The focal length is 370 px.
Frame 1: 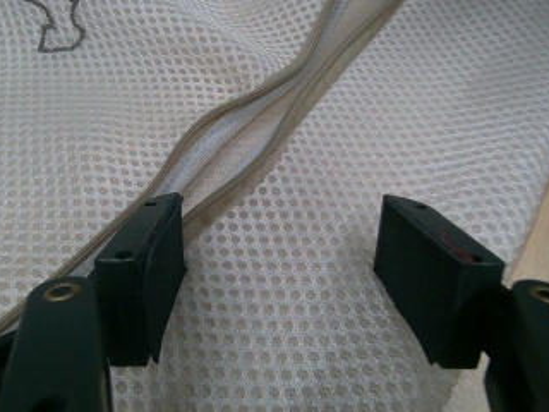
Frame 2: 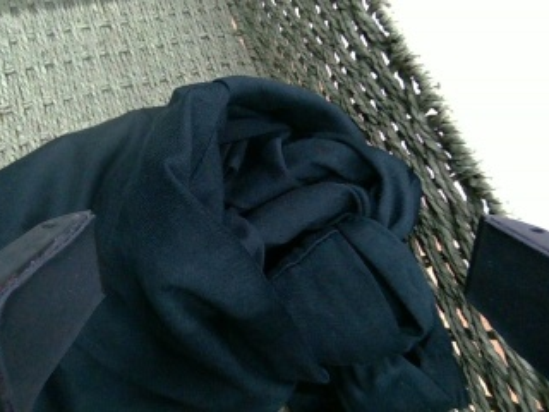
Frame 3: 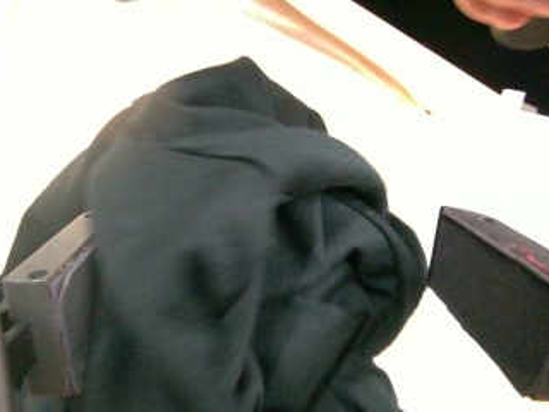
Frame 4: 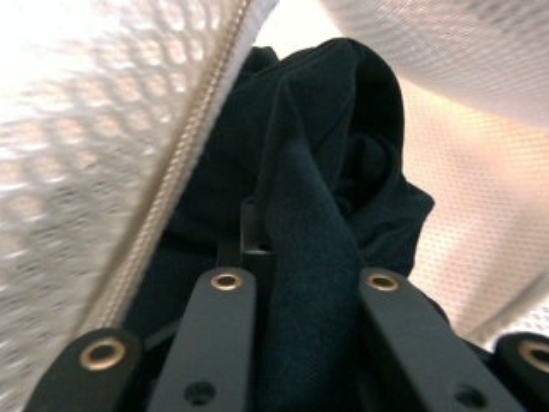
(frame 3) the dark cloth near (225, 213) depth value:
86 millimetres
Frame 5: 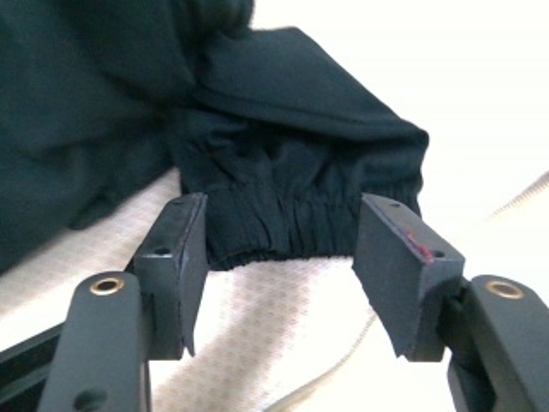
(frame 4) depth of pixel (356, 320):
72 millimetres
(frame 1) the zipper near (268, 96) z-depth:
141 millimetres
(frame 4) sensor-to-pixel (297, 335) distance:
69 millimetres
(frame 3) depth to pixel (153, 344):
74 millimetres
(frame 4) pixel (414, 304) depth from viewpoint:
68 millimetres
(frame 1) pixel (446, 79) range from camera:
152 millimetres
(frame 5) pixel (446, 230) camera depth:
155 millimetres
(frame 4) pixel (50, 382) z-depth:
50 millimetres
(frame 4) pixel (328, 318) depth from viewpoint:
70 millimetres
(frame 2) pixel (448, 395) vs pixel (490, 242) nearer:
pixel (490, 242)
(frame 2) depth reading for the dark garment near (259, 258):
124 millimetres
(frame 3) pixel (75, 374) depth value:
69 millimetres
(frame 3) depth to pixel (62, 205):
110 millimetres
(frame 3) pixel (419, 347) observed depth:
215 millimetres
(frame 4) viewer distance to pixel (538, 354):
59 millimetres
